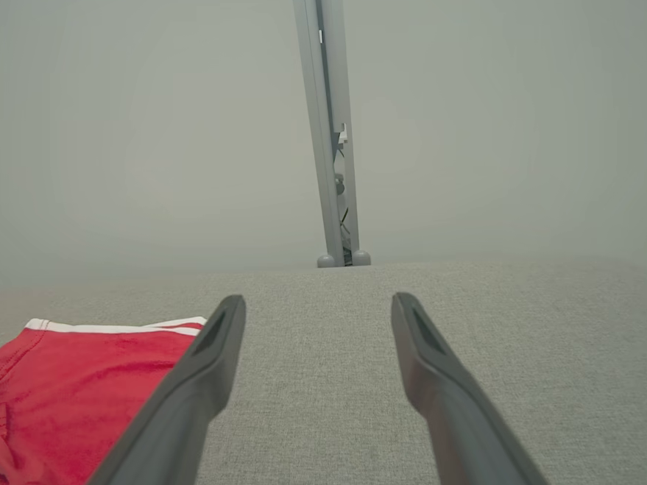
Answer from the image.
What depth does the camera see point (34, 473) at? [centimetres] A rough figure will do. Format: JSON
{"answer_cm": 20}

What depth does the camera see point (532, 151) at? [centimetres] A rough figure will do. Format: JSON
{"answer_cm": 68}

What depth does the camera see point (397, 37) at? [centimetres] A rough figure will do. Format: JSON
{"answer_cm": 62}

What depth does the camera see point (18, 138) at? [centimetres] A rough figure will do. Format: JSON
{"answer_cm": 72}

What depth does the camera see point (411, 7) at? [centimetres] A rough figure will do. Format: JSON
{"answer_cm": 61}

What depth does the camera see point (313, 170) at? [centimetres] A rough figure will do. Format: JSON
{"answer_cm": 72}

